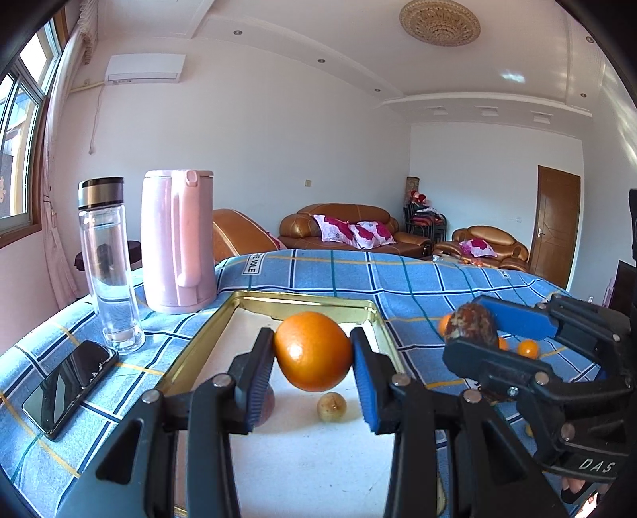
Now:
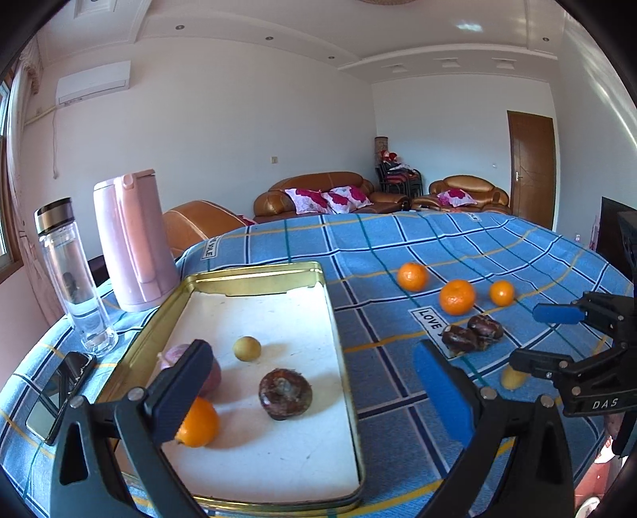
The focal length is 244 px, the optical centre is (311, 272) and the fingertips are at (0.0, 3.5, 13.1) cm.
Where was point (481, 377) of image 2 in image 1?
[510, 425]
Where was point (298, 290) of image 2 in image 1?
[346, 325]
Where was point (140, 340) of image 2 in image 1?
[191, 347]
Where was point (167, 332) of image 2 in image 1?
[211, 345]
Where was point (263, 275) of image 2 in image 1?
[312, 304]
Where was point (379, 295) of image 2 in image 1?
[421, 341]
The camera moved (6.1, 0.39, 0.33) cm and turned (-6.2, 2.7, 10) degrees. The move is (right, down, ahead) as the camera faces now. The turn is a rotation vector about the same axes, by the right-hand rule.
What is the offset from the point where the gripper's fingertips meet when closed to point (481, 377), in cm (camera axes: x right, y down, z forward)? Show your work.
Same point in image 1: (510, 425)
Lens distortion: too large to triangulate
Estimated depth ≈ 16.8 cm
Right of the camera ≈ 15.8 cm
Down from the camera ≈ 9.7 cm
Offset = (right, down, depth) - fingertips = (15.8, 9.7, 16.8) - (0.0, 3.5, 13.1) = (15.8, 6.2, 3.7) cm
Between the fingers? no
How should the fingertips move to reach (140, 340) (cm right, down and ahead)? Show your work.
Same point in image 1: (191, 347)
Lens distortion: too large to triangulate
Estimated depth ≈ 19.5 cm
Right of the camera ≈ -17.2 cm
Down from the camera ≈ 6.9 cm
Offset = (right, down, depth) - fingertips = (-17.2, 6.9, 19.5) - (0.0, 3.5, 13.1) = (-17.2, 3.4, 6.4) cm
Between the fingers? no
